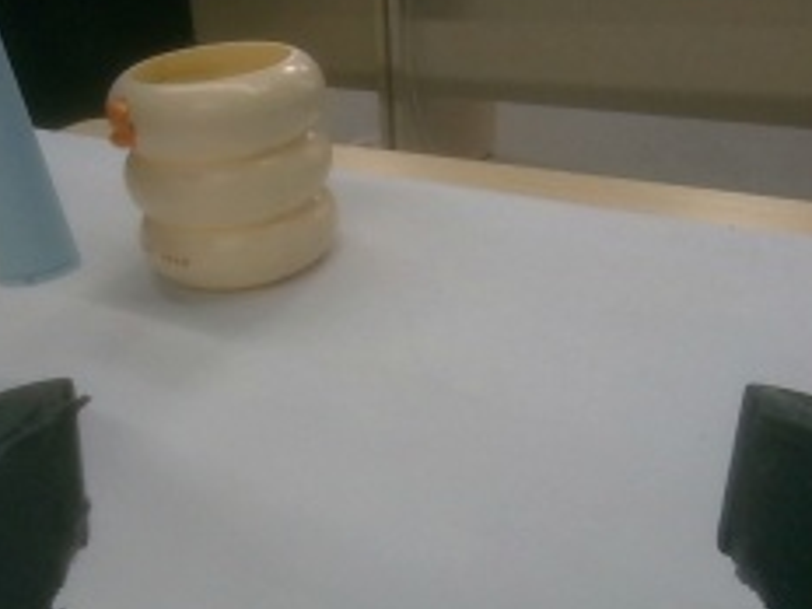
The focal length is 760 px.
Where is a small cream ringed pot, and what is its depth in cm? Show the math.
Pixel: (225, 162)
Edges: (127, 175), (329, 155)
Apparent size = √((329 − 127)² + (175 − 155)²) = 203 px
Actual size ≈ 9.6 cm
Depth = focal length × actual size ÷ apparent size = 760 × 9.6 ÷ 203 = 35.9 cm
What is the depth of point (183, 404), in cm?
30.3
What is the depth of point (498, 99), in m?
1.741
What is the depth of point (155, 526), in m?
0.249
